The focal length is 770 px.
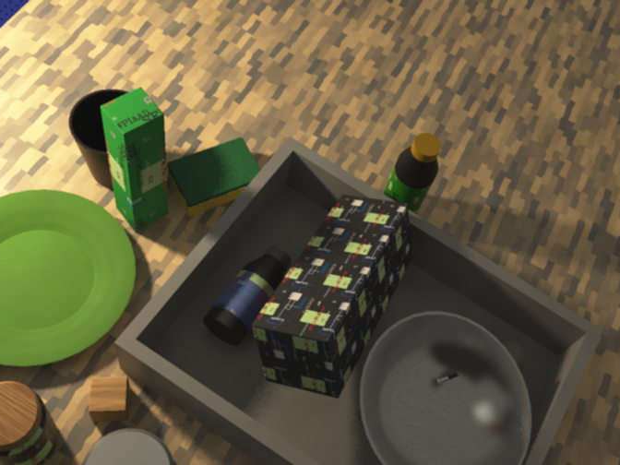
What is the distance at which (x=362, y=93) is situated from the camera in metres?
1.01

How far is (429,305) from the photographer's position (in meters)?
0.87

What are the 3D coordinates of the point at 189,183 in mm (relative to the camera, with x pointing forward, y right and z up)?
(878, -136, 56)

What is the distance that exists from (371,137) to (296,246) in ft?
0.62

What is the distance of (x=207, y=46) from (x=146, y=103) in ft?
1.02

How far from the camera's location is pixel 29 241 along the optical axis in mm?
844

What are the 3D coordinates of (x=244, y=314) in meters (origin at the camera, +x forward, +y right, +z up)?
(0.793, -0.066, -0.083)

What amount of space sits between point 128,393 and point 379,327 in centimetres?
27.5

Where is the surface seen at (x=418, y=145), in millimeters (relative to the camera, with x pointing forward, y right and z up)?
(819, 115, 93)

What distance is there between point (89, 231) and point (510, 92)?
58.3 cm

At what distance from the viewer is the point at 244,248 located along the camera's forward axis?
87.6cm

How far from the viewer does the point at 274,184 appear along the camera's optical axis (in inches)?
34.48

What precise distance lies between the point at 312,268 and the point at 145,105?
221 millimetres

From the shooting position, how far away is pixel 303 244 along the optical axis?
0.89 m

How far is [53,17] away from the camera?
99.8cm

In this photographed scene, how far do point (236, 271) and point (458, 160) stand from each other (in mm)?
326

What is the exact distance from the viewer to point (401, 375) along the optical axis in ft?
2.56

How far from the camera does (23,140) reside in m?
0.91
